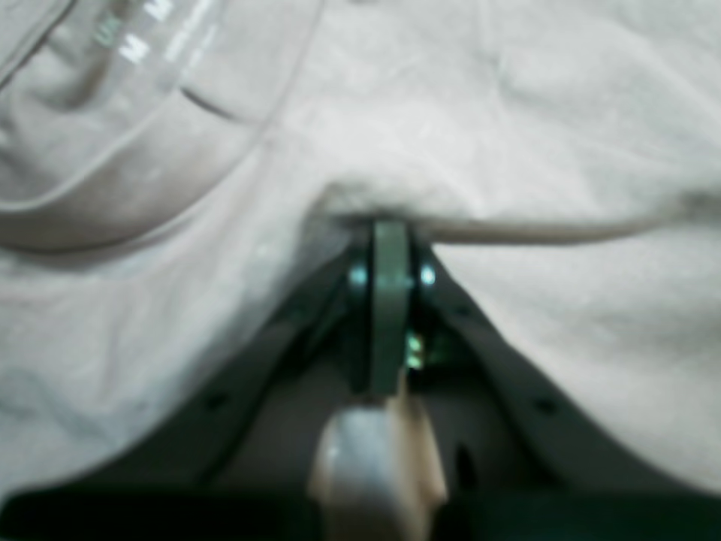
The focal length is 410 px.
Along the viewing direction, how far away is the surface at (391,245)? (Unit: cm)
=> 10 centimeters
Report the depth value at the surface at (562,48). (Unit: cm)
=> 12 centimeters
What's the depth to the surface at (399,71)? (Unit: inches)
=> 5 inches
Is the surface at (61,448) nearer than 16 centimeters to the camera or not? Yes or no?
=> Yes
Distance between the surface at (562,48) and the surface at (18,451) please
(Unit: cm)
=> 20 centimeters
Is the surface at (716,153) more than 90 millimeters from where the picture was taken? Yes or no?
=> Yes
